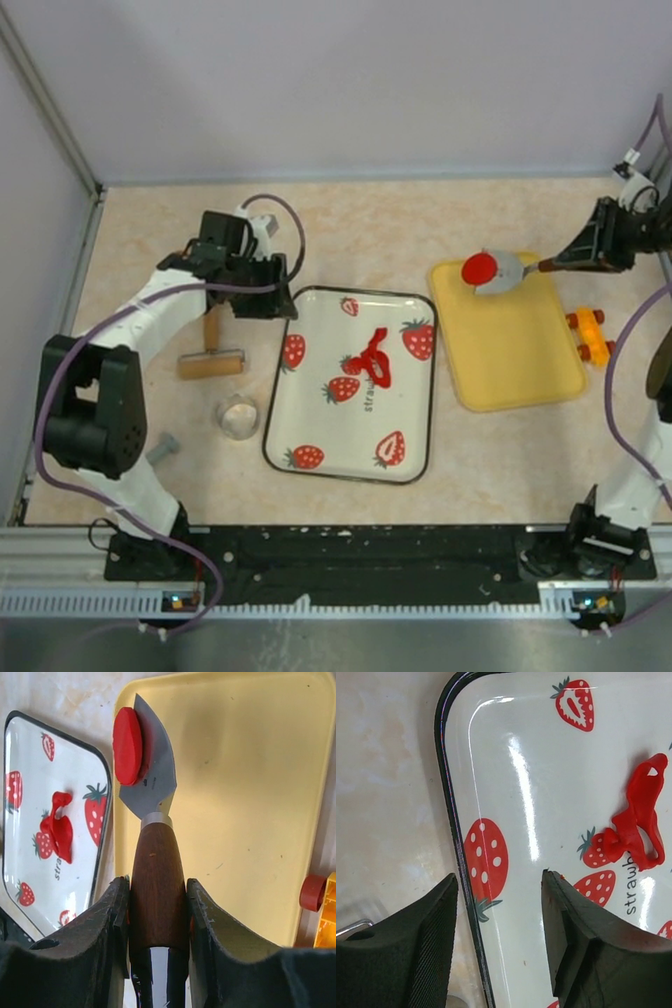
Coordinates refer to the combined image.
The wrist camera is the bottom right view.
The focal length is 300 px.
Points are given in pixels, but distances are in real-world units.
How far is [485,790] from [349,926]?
0.134 metres

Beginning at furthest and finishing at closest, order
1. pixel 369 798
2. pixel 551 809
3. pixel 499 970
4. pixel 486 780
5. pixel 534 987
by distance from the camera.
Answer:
1. pixel 534 987
2. pixel 499 970
3. pixel 551 809
4. pixel 486 780
5. pixel 369 798

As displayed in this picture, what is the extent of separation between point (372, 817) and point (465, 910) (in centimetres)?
9.9

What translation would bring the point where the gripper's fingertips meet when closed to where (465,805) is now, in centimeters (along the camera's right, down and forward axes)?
(-2.7, -4.4, 6.4)

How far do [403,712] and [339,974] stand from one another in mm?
175

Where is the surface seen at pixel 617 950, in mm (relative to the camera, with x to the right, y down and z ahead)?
(23, 22, 60)

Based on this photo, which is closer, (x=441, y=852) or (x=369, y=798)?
(x=369, y=798)

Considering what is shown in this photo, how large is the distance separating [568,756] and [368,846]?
0.517ft

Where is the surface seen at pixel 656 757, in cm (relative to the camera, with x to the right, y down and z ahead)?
(12.4, -6.7, 24.4)

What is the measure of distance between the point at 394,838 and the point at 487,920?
9.8 cm

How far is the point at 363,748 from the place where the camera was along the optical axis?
182mm

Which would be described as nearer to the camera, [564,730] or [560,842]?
[564,730]

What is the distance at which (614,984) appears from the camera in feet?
0.200

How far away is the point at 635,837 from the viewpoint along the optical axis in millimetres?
259

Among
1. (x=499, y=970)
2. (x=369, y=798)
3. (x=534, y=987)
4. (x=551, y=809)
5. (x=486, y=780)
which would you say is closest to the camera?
(x=369, y=798)

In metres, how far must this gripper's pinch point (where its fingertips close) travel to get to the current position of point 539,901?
0.119

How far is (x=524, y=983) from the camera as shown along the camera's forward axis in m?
0.280

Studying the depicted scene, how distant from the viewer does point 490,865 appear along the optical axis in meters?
0.233

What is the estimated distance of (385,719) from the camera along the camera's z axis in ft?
0.595

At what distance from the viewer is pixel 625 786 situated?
0.844ft

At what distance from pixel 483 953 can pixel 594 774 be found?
0.557 ft

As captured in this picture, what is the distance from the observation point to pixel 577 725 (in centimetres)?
22.5

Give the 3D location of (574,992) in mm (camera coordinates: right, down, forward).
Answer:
(21, 46, 90)

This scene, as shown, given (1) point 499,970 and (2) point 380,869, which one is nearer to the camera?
(2) point 380,869

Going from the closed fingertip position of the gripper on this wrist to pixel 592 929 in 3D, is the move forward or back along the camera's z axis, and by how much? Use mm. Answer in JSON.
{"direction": "back", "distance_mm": 65}

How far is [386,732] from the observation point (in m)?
0.184

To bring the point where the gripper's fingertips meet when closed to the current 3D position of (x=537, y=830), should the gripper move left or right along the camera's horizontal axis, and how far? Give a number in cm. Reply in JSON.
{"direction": "right", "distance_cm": 2.6}
